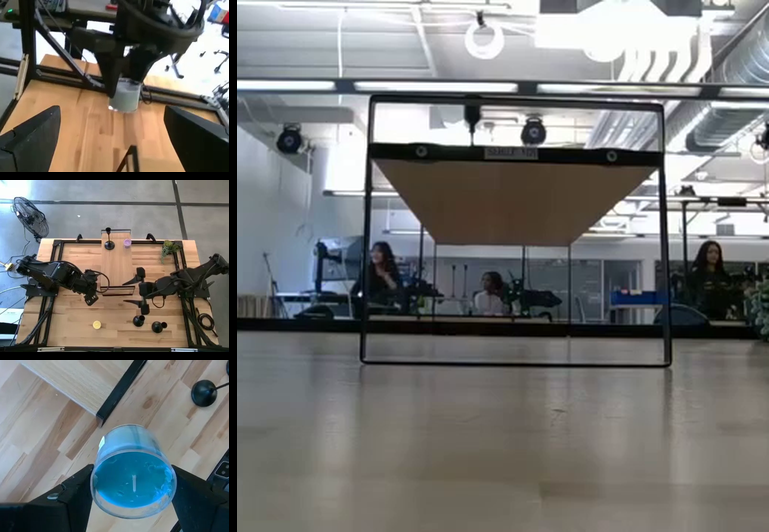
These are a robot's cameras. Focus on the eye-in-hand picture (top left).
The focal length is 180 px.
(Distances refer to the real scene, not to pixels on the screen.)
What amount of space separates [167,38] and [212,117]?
0.632m

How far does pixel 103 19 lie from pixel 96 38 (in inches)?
31.30

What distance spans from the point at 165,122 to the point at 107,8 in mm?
989

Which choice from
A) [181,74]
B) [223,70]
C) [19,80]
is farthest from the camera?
[223,70]

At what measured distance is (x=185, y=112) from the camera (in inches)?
3.83

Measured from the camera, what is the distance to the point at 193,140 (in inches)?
3.31

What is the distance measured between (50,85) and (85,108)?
16.1 centimetres

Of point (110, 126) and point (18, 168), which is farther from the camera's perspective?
point (110, 126)

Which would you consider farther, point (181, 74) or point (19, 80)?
point (181, 74)

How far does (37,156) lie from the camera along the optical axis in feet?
0.239

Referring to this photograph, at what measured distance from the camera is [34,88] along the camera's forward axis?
0.629 metres

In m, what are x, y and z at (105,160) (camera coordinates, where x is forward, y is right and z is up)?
(0.498, -0.025, -0.201)

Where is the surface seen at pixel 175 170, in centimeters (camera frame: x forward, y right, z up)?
(36.5, 11.6, -16.1)

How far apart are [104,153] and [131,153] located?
0.199 meters

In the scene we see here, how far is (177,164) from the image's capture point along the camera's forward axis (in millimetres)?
376

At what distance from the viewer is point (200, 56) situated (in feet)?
10.408

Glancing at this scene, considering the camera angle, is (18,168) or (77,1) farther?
(77,1)

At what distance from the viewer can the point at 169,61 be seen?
9.227 ft

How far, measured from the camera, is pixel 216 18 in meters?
2.056

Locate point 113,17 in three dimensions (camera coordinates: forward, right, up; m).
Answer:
(0.948, -0.009, 0.354)

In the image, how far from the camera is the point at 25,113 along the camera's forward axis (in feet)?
1.775

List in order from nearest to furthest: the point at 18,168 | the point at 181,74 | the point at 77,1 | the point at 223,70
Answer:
the point at 18,168 < the point at 77,1 < the point at 181,74 < the point at 223,70

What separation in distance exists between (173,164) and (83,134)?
265 mm
